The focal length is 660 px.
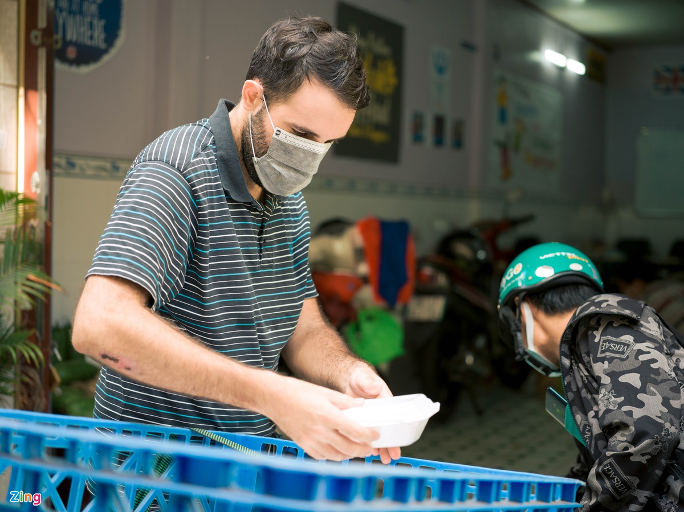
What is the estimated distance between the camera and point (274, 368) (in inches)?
57.9

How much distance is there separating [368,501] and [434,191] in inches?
217

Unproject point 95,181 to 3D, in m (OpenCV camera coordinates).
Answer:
(-1.21, -0.36, 3.24)

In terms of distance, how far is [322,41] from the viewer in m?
1.25

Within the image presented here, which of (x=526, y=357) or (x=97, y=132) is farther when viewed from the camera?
(x=97, y=132)

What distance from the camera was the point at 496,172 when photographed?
696 centimetres

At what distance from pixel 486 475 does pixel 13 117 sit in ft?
8.63

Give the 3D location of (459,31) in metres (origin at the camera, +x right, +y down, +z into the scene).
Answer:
(1.11, -2.13, 6.25)

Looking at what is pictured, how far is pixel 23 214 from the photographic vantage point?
254 centimetres

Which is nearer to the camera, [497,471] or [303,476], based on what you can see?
[303,476]

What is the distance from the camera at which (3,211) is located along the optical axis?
2496 mm

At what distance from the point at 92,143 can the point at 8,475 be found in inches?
63.3

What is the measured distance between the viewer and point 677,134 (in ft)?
31.2

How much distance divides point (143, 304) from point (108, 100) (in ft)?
8.44

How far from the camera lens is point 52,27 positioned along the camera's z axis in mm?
2779

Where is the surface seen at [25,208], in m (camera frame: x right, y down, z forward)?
(-1.23, -0.18, 2.57)

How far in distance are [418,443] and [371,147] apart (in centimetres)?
224

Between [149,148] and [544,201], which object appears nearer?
[149,148]

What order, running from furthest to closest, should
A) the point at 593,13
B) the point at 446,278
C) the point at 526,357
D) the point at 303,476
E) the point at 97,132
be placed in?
1. the point at 593,13
2. the point at 446,278
3. the point at 97,132
4. the point at 526,357
5. the point at 303,476

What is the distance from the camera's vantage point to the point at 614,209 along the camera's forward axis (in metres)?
9.98

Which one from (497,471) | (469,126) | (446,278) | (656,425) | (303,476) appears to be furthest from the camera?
(469,126)

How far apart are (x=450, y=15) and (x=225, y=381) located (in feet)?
18.9

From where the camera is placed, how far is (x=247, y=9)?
2.91 meters
